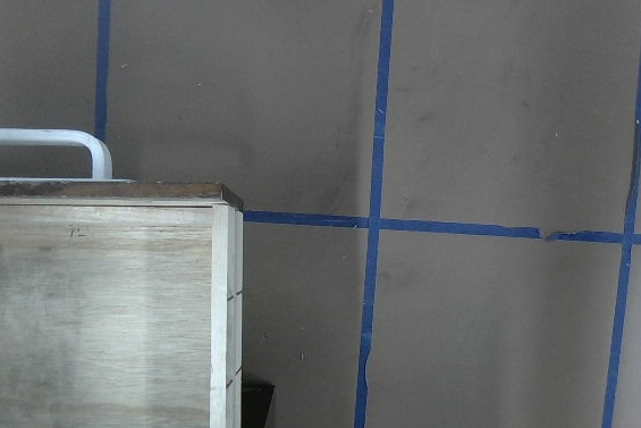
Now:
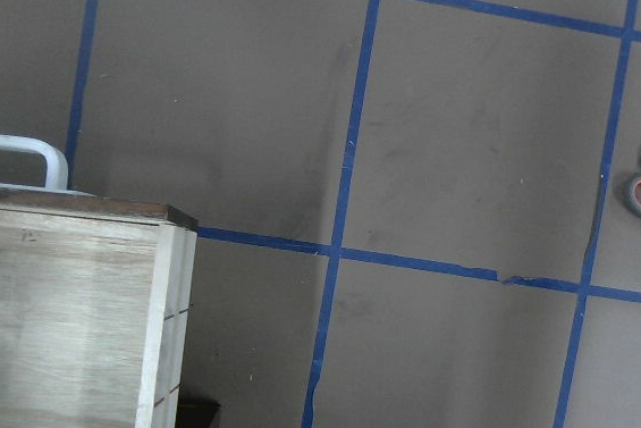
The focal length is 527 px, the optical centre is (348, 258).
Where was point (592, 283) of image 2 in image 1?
[636, 231]
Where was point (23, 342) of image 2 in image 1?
[83, 338]
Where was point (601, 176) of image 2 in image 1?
[637, 122]
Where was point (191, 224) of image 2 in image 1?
[239, 204]
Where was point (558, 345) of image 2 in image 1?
[606, 297]
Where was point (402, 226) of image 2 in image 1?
[439, 191]
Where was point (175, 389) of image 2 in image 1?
[239, 371]
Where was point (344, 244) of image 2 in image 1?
[382, 215]
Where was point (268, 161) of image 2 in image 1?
[299, 138]
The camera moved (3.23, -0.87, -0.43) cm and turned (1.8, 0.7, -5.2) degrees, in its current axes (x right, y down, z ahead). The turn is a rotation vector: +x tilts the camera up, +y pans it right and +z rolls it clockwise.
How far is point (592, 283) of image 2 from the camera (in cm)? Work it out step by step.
In image 1: (636, 231)
Lens distortion: small
Without the rotation = (636, 231) rotated by (-1.8, -0.7, 5.2) degrees = (628, 273)
Disparity in x = 628 - 592 = 36 px
Pixels from centre = 628 - 348 = 280 px
Depth = (focal length × move right - pixels from centre × move ahead) / disparity = (527 × 3.23 - 280 × (-0.43)) / 36 = (1702.21 - (-120.4)) / 36 = 1822.61 / 36 = 50.6 cm
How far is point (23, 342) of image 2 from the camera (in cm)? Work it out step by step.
In image 1: (83, 338)
Lens distortion: small
Without the rotation = (83, 338) rotated by (-1.8, -0.7, 5.2) degrees = (67, 331)
Disparity in x = 67 - 23 = 44 px
Pixels from centre = 67 - 348 = -281 px
Depth = (focal length × move right - pixels from centre × move ahead) / disparity = (527 × 3.23 - (-281) × (-0.43)) / 44 = (1702.21 - 120.83) / 44 = 1581.38 / 44 = 35.9 cm
